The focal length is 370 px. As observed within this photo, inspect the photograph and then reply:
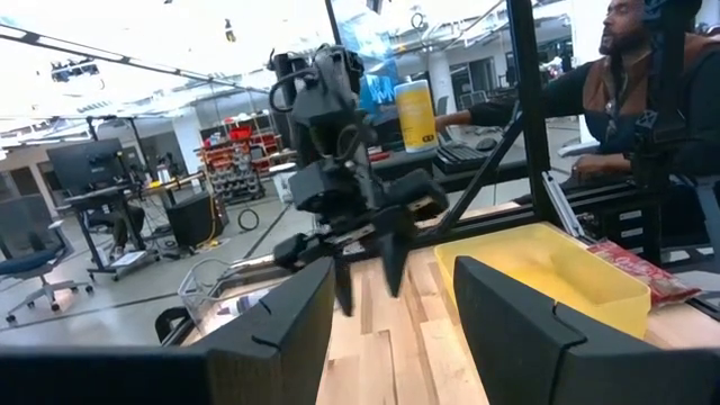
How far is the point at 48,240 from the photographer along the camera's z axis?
3.754 metres

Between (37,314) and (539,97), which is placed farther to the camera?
(37,314)

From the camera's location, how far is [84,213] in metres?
4.055

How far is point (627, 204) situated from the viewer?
768 millimetres

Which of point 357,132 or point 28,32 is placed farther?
point 28,32

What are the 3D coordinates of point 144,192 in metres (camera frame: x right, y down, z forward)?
(-2.704, -0.158, 4.477)

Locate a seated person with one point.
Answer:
[630, 78]

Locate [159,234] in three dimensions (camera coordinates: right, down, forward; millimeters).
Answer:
(-2512, 355, 4461)

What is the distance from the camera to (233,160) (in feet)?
16.351

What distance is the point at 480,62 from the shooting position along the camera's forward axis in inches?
163.73

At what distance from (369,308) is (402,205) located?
29.2 cm

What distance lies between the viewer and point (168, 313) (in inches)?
26.64

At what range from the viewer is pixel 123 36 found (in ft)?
13.454

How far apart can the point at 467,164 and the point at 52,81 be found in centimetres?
538.7

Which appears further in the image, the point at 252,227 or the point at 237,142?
the point at 237,142

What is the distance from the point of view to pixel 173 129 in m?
4.801

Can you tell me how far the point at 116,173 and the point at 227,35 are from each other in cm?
206.7

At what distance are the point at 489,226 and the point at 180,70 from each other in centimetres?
465.8
